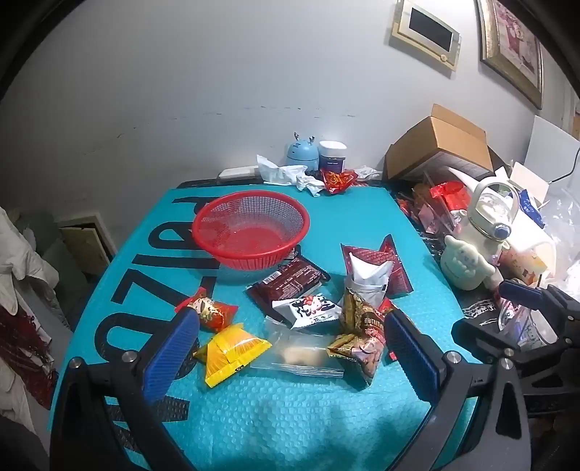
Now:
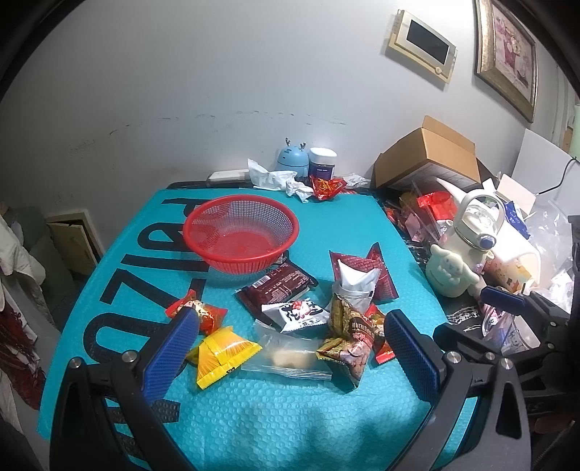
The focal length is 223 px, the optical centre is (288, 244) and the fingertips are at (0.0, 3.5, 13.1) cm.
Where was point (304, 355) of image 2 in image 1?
[315, 352]
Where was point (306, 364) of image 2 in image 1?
[317, 361]
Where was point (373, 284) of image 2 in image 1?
[386, 277]
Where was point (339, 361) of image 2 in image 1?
[350, 358]
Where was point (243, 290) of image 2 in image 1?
[254, 286]
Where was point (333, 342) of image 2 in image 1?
[345, 338]
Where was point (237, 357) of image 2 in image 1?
[246, 355]
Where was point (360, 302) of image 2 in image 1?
[373, 297]
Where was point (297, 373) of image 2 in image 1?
[307, 370]
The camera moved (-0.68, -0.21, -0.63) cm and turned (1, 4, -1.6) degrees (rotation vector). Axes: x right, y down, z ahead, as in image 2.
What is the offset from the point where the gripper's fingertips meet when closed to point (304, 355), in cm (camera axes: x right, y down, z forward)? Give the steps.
Match in image 1: (315, 352)
Lens distortion: small
With the camera's turn undone = (315, 352) rotated by (-1, -4, 1.6) degrees = (296, 357)
Shift in x = 296 - 304 = -8 px, too small to triangulate
Estimated depth: about 20.8 cm
Right of the camera: about 1.7 cm
Down from the camera: about 11.4 cm
Offset = (right, down, depth) - fingertips = (1.7, 11.4, 20.8) - (0.0, 3.5, 13.1) = (1.7, 7.9, 7.7) cm
Is that point where the fingertips would close? no
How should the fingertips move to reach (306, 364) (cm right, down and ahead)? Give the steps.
Match in image 1: (317, 361)
Lens distortion: too large to triangulate
Estimated depth: about 20.7 cm
Right of the camera: about 1.9 cm
Down from the camera: about 12.4 cm
Offset = (right, down, depth) - fingertips = (1.9, 12.4, 20.7) - (0.0, 3.5, 13.1) = (1.9, 8.9, 7.6) cm
Is that point where the fingertips would close? no
